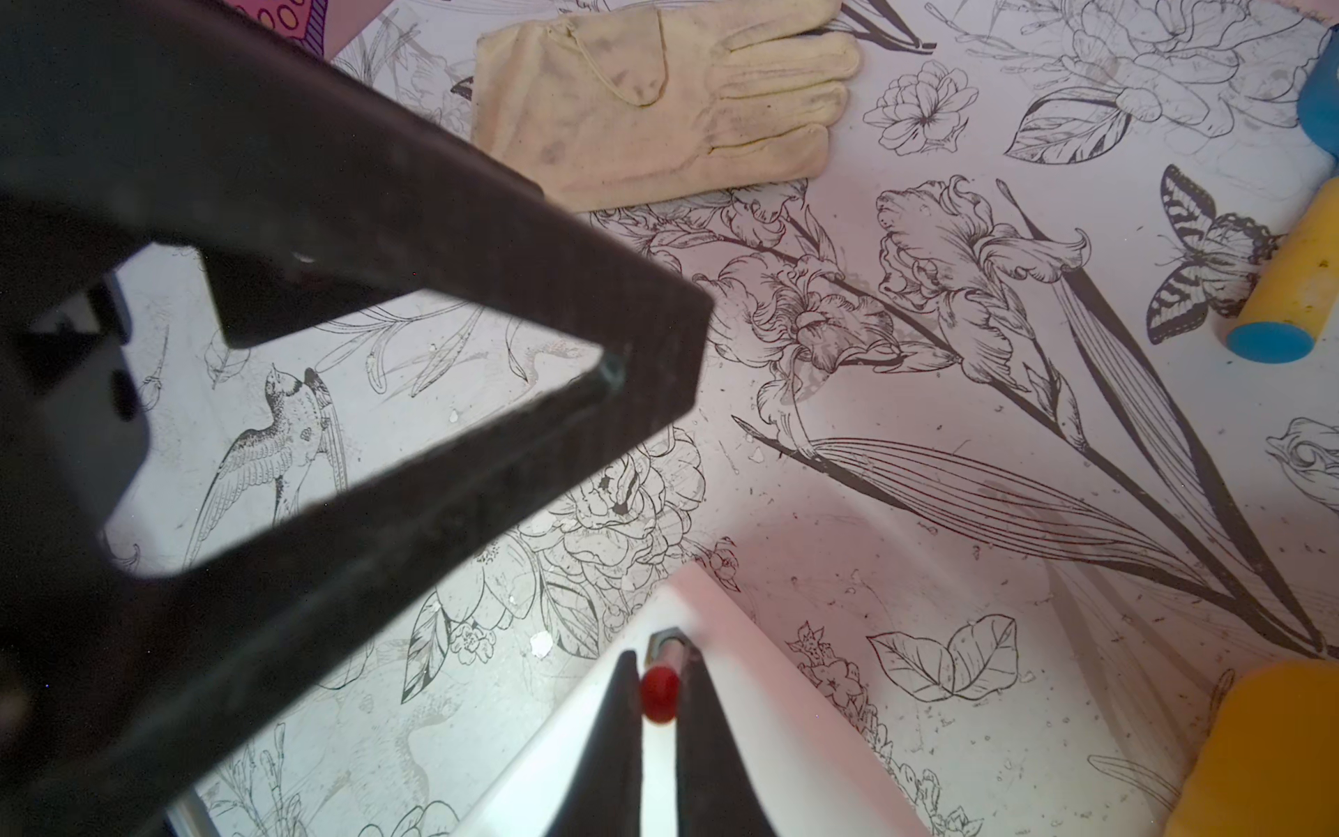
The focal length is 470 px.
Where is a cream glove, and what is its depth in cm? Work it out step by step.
Location: (634, 106)
Edges: (473, 127), (847, 78)
Size in pixels = √((847 − 473)² + (127 − 78)²) = 377 px
Physical size ≈ 23.4 cm
Distance from the camera = focal length × physical size ÷ size in pixels = 470 × 23.4 ÷ 377 = 29.2 cm
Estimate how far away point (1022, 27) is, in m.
0.28
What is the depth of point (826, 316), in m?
0.26
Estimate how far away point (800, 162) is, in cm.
27.3
